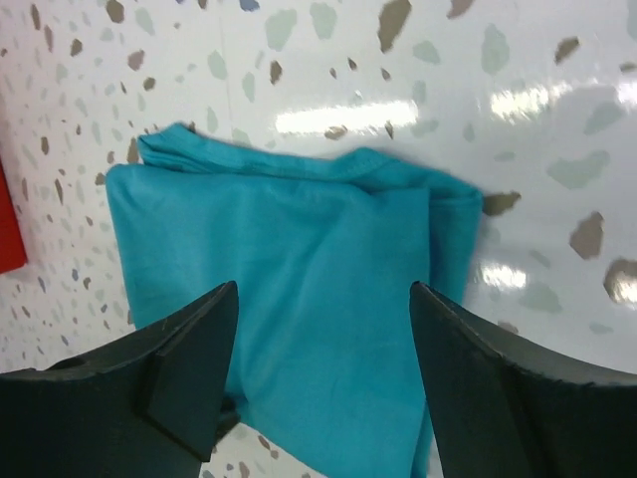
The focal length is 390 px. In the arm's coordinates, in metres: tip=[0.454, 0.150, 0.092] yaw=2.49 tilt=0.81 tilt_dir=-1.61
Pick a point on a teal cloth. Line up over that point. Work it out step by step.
Teal cloth: at (323, 243)
Going straight down, the gripper lands at: (384, 256)
Gap right in the image: about -0.038 m
Gap up in the image: about 0.001 m
Image right, in the arm's axes = (cos(yaw), sin(yaw)) = (cos(2.49), sin(2.49)) = (-0.795, 0.606)
Image up, in the arm's axes = (-sin(yaw), cos(yaw)) = (-0.606, -0.795)
Move = gap right * image right + gap up * image up = -0.038 * (-0.795, 0.606) + 0.001 * (-0.606, -0.795) = (0.030, -0.024) m
Goal = tip + move = (0.454, 0.150) + (0.030, -0.024) = (0.484, 0.126) m
Length of the move = sqrt(0.030^2 + (-0.024)^2) = 0.038 m
Lined up before moving (within 0.02 m)? 0.038 >= 0.02, so no
